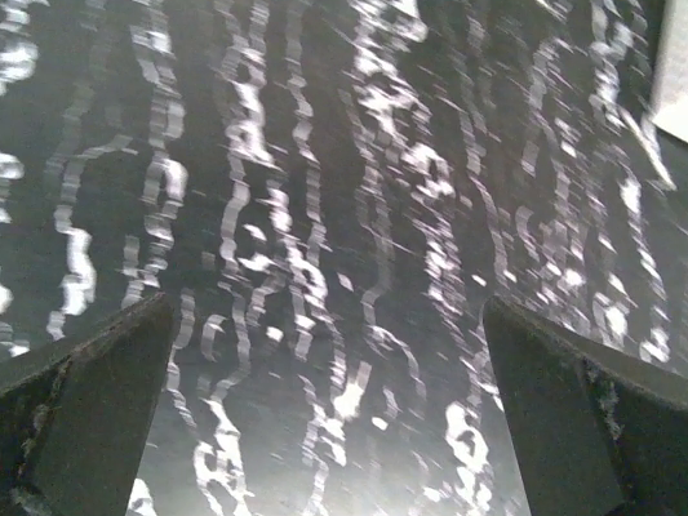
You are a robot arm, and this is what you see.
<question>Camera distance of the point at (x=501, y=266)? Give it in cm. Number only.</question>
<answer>38.3</answer>
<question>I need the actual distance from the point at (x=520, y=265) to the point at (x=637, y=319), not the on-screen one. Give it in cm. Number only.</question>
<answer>11.0</answer>
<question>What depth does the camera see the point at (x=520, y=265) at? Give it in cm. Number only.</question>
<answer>38.8</answer>
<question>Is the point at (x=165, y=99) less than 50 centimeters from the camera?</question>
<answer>Yes</answer>
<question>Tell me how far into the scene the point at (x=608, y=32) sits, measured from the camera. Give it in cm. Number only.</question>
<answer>46.3</answer>
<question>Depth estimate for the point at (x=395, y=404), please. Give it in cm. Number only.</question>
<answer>34.0</answer>
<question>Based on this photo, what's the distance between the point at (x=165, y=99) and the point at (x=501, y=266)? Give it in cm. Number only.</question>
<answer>26.9</answer>
